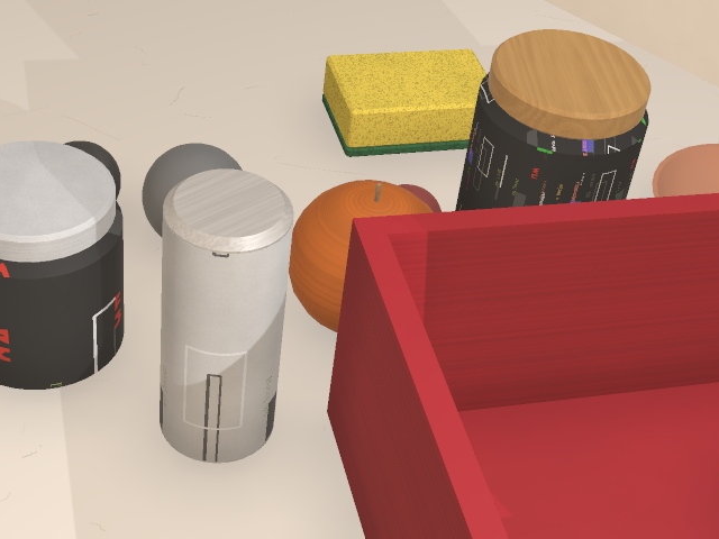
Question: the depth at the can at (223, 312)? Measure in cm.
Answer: 55 cm

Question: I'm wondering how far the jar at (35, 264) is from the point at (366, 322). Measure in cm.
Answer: 15 cm

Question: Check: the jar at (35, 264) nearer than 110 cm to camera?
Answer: yep

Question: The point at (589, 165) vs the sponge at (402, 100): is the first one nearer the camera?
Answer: yep

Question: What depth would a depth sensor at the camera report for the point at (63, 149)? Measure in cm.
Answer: 62 cm

